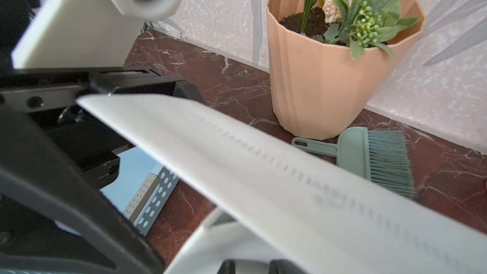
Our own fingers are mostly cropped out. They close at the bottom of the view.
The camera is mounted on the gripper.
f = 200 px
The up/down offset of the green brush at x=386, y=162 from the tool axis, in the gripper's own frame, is 7.8cm down.
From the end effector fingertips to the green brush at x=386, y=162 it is 33.6cm.
